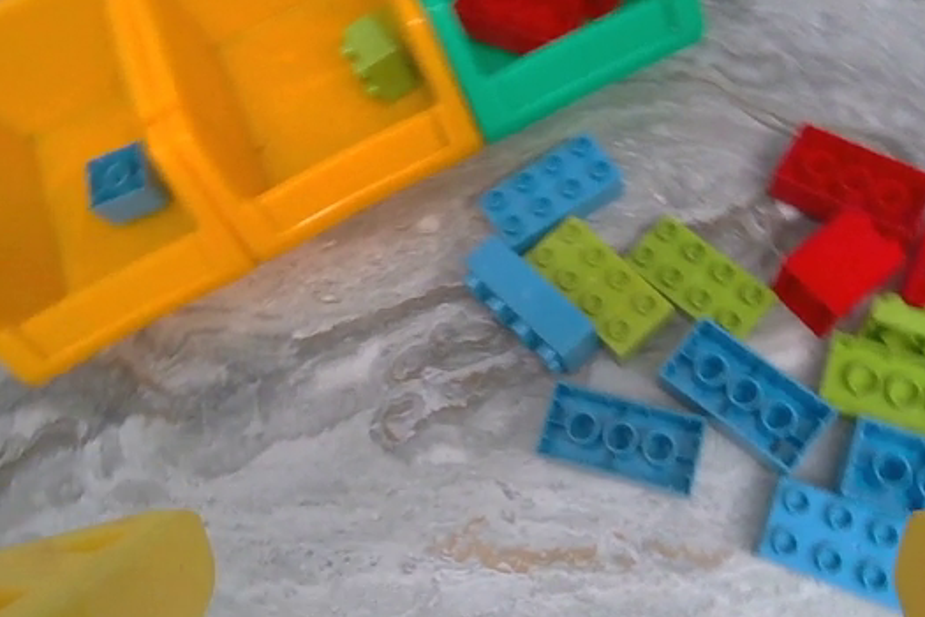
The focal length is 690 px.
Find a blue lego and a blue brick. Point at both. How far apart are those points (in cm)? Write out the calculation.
Blue lego: pixel (573, 182), depth: about 32.3 cm
Blue brick: pixel (772, 416), depth: about 27.8 cm
Offset in the image plane: about 12.8 cm
Depth offset = 32.3 - 27.8 = 4.5 cm
Total distance = sqrt(offset in the image plane^2 + depth offset^2) = sqrt(12.8^2 + 4.5^2) = 13.6 cm
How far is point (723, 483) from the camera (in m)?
0.287
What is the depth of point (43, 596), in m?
0.067
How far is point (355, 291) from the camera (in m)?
0.343
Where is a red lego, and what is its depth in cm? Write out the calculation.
Position in the image: (843, 261)
Edges: (793, 309), (876, 233)
Apparent size = sqrt((876 - 793)^2 + (309 - 233)^2) = 113 px
Actual size: about 4.6 cm
Distance from the camera = focal length * actual size / apparent size = 690 * 4.6 / 113 = 28.1 cm
